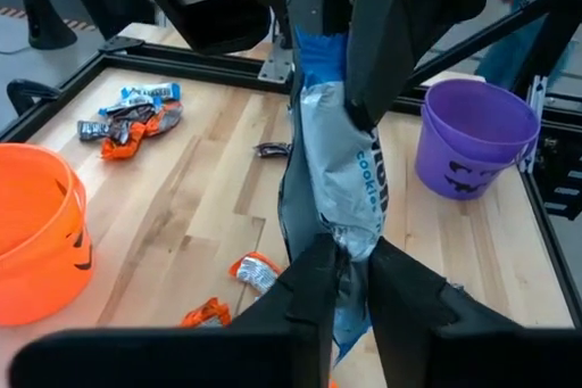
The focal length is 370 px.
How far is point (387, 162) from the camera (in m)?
0.557
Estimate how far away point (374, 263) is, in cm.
9.1
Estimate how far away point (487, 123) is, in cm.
53.3
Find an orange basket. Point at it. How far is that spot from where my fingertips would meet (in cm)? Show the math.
Where the fingertips would meet: at (351, 251), depth ≈ 11.0 cm
Orange basket: at (26, 289), depth ≈ 30.4 cm
Ahead = object depth − fingertip depth = 30.4 − 11.0 = 19.4 cm
Right of the fingertips ≈ -25.3 cm
Down from the fingertips ≈ 6.7 cm
Distance = √(ahead² + right² + down²) = √(19.4² + (-25.3)² + 6.7²) = 32.6 cm
